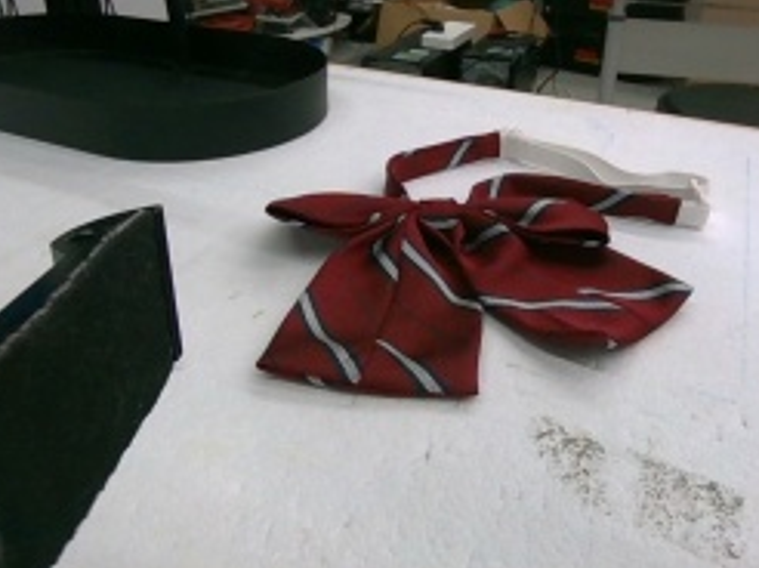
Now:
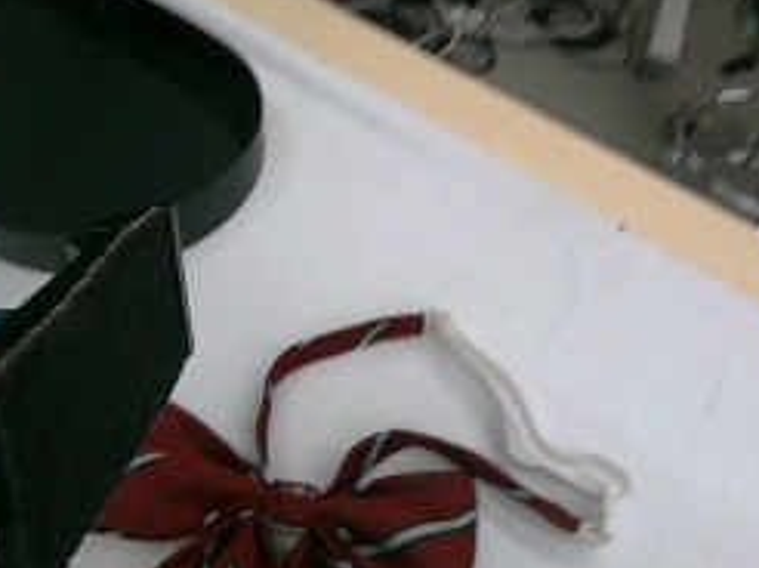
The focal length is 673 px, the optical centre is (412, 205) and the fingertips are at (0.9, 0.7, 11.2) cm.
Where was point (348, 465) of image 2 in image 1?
[476, 191]
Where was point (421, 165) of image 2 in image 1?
[455, 100]
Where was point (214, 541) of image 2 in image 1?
[382, 236]
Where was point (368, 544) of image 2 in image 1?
[512, 218]
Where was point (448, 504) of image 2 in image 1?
[568, 202]
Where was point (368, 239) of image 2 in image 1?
[432, 126]
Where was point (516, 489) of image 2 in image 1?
[617, 193]
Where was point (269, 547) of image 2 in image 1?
[431, 229]
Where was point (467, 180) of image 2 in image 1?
[496, 100]
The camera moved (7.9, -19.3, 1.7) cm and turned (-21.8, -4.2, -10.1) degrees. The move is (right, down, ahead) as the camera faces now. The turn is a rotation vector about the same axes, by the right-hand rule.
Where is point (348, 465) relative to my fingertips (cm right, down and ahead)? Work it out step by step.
Match in image 1: (476, 191)
Lens distortion: small
Corrected for the turn = (476, 191) rotated by (21.8, 4.2, 10.1) degrees = (560, -63)
Parallax in y = -63 − 465 = -528 px
Pixels from centre = -63 − 205 = -268 px
Depth = (focal length × move down − pixels from centre × move ahead) / parallax = (673 × (-19.3) − (-268) × 1.7) / (-528) = (-12988.9 − (-455.6)) / (-528) = -12533.3 / (-528) = 23.7 cm
Right of the camera = (x − centre x) × depth / focal length = (348 − 412) × 23.7 / 673 = -2.3 cm
Down from the camera = (y − centre y) × depth / focal length = (465 − 205) × 23.7 / 673 = 9.2 cm
From the fingertips = (right, down, depth) − fingertips = (-2.3, 9.2, 23.7) − (0.9, 0.7, 11.2) = (-3.2, 8.5, 12.5) cm
Would the fingertips close on that exact spot? no
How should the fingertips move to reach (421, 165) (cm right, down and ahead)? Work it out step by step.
Match in image 1: (455, 100)
Lens distortion: small
Corrected for the turn = (455, 100) rotated by (21.8, 4.2, 10.1) degrees = (561, -179)
Parallax in y = -179 − 165 = -344 px
Pixels from centre = -179 − 205 = -384 px
Depth = (focal length × move down − pixels from centre × move ahead) / parallax = (673 × (-19.3) − (-384) × 1.7) / (-344) = (-12988.9 − (-652.8)) / (-344) = -12336.1 / (-344) = 35.9 cm
Right of the camera = (x − centre x) × depth / focal length = (421 − 412) × 35.9 / 673 = 0.5 cm
Down from the camera = (y − centre y) × depth / focal length = (165 − 205) × 35.9 / 673 = -2.1 cm
From the fingertips = (right, down, depth) − fingertips = (0.5, -2.1, 35.9) − (0.9, 0.7, 11.2) = (-0.4, -2.8, 24.7) cm
Would the fingertips close on that exact spot? no
